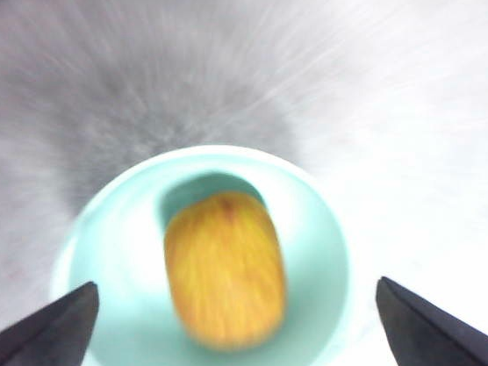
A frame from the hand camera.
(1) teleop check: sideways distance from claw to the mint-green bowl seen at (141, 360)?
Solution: The side offset from the fingertips to the mint-green bowl seen at (141, 360) works out to 1.8 inches left.
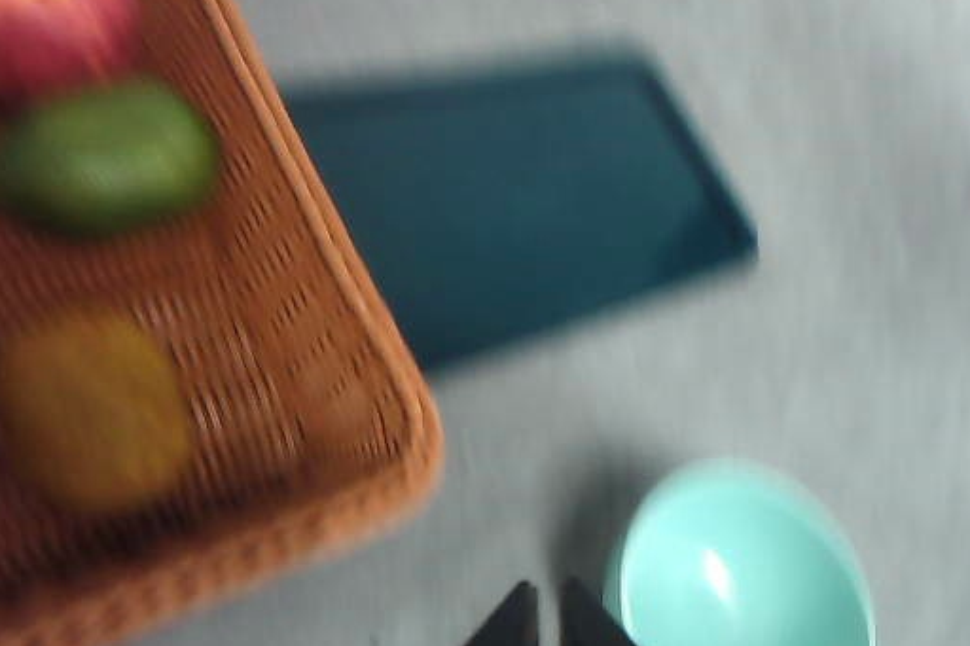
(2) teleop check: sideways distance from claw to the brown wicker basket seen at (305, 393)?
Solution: The side offset from the fingertips to the brown wicker basket seen at (305, 393) works out to 3.9 inches left.
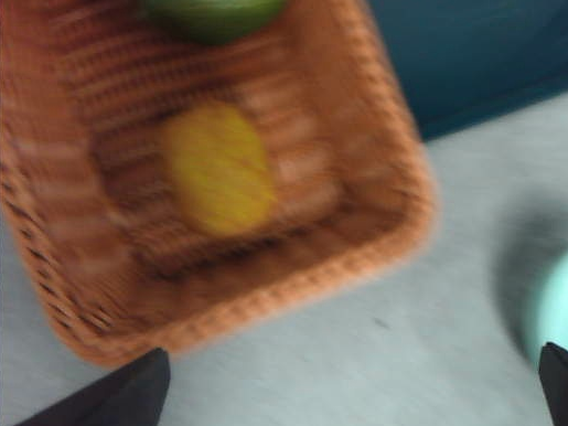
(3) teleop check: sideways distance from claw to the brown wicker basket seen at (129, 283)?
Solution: The side offset from the fingertips to the brown wicker basket seen at (129, 283) works out to 4.8 inches left.
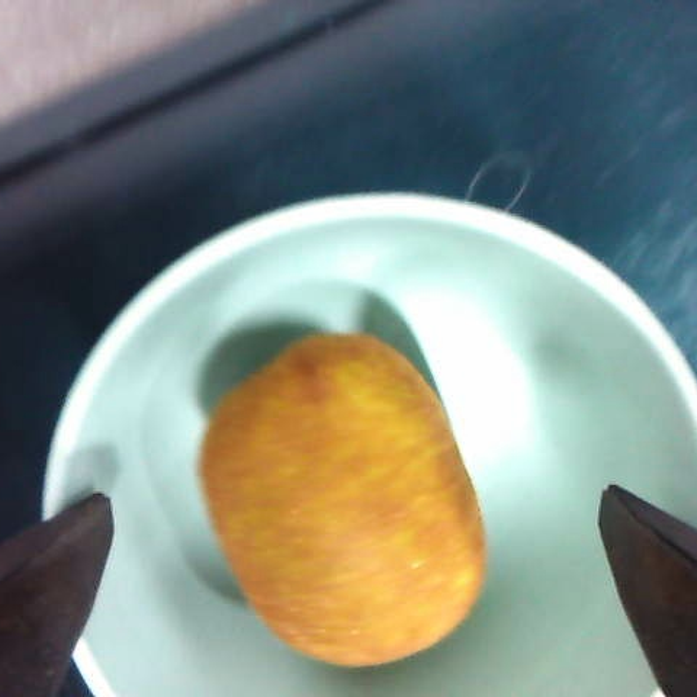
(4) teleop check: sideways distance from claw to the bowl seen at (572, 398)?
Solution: The side offset from the fingertips to the bowl seen at (572, 398) works out to 2.1 inches right.
